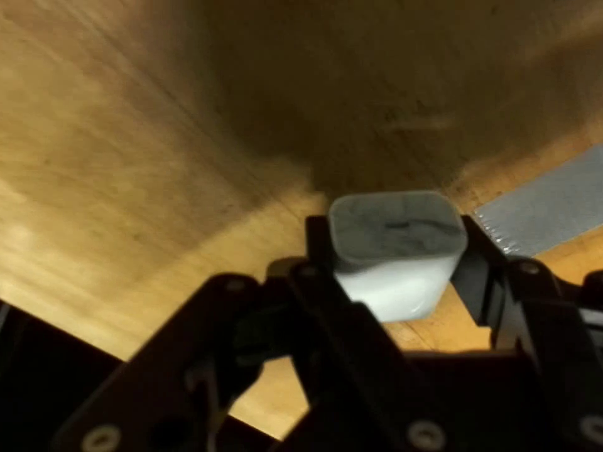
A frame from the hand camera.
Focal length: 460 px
the adapter located at (392, 276) depth: 14.5 centimeters.
the surface at (328, 321) range from camera: 9.4 centimeters.
camera-to-surface at (431, 152) distance: 18.1 centimeters.
range the adapter located at (392, 276) to the surface at (423, 233): 1.7 centimeters.
depth at the surface at (363, 27): 14.9 centimeters.
